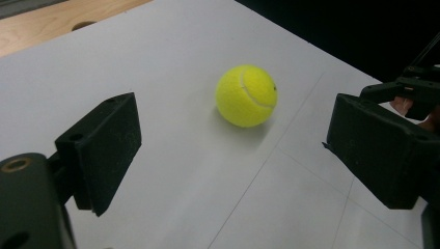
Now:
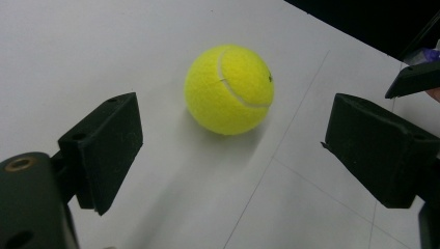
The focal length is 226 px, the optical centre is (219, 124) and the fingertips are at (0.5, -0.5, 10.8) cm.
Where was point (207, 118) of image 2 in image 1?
[230, 113]
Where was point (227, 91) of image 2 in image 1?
[246, 94]
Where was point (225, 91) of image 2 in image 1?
[244, 95]
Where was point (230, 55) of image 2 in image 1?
[249, 71]
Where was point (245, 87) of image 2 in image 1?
[258, 93]
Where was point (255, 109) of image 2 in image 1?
[264, 108]
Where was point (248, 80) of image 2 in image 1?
[260, 88]
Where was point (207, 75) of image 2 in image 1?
[232, 84]
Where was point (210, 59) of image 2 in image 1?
[235, 73]
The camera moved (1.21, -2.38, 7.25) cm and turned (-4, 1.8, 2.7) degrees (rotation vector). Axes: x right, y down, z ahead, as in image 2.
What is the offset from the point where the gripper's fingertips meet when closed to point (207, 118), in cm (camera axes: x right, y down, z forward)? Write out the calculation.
Same point in image 1: (230, 113)
Lens distortion: small
Without the rotation = (230, 113) rotated by (4, -1.8, -2.7) degrees = (222, 97)
Disparity in y = 97 − 118 = -21 px
Pixels from centre = 97 − 124 = -27 px
Depth = (focal length × move down − pixels from centre × move ahead) ÷ disparity = (226 × (-2.38) − (-27) × 7.25) ÷ (-21) = (-537.88 − (-195.75)) ÷ (-21) = -342.13 ÷ (-21) = 16.3 cm
Right of the camera = (x − centre x) × depth ÷ focal length = (207 − 219) × 16.3 ÷ 226 = -0.9 cm
Down from the camera = (y − centre y) × depth ÷ focal length = (118 − 124) × 16.3 ÷ 226 = -0.4 cm
From the fingertips = (right, down, depth) − fingertips = (-0.9, -0.4, 16.3) − (0.5, -0.5, 10.8) = (-1.4, 0.1, 5.5) cm
Between the fingers? no
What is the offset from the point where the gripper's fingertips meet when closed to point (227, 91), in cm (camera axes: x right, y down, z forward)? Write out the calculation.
Same point in image 1: (246, 94)
Lens distortion: small
Without the rotation = (246, 94) rotated by (4, -1.8, -2.7) degrees = (237, 77)
Disparity in y = 77 − 91 = -14 px
Pixels from centre = 77 − 124 = -47 px
Depth = (focal length × move down − pixels from centre × move ahead) ÷ disparity = (226 × (-2.38) − (-47) × 7.25) ÷ (-14) = (-537.88 − (-340.75)) ÷ (-14) = -197.13 ÷ (-14) = 14.1 cm
Right of the camera = (x − centre x) × depth ÷ focal length = (227 − 219) × 14.1 ÷ 226 = 0.5 cm
Down from the camera = (y − centre y) × depth ÷ focal length = (91 − 124) × 14.1 ÷ 226 = -2.1 cm
From the fingertips = (right, down, depth) − fingertips = (0.5, -2.1, 14.1) − (0.5, -0.5, 10.8) = (0.0, -1.6, 3.3) cm
Between the fingers? no
